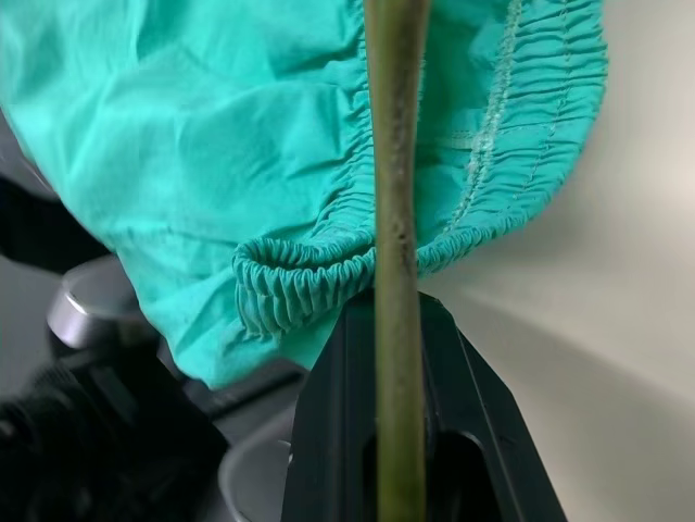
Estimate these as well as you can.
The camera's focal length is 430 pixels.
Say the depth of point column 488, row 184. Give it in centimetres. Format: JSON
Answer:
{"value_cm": 10.7}
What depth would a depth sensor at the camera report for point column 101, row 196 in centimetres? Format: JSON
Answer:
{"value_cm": 15.4}
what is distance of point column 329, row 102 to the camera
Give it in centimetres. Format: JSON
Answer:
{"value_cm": 12.4}
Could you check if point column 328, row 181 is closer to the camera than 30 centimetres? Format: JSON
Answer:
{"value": true}
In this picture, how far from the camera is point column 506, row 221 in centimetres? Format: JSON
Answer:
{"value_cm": 9.3}
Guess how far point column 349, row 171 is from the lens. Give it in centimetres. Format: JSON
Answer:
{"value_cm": 11.7}
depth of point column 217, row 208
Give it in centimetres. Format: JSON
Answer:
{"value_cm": 12.5}
